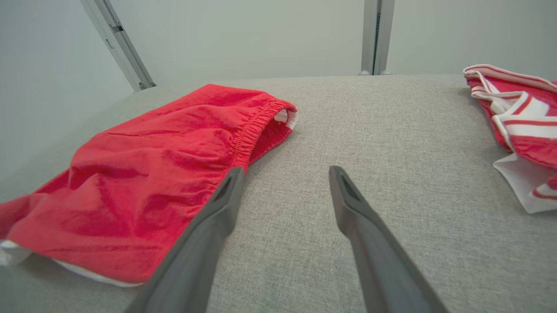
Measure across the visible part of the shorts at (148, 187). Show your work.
Real size ≈ 22.9 cm
Edge pixels: (51, 258), (274, 97)
Apparent size = √((274 − 51)² + (258 − 97)²) = 275 px
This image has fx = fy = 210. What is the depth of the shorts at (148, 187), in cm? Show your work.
Depth = focal length × real size / apparent size = 210 × 22.9 / 275 = 17.5 cm
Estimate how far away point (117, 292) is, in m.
0.168
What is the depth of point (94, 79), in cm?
78.6
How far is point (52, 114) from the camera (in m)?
0.678
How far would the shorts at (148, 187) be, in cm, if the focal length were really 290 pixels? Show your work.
Depth = focal length × real size / apparent size = 290 × 22.9 / 275 = 24.1 cm
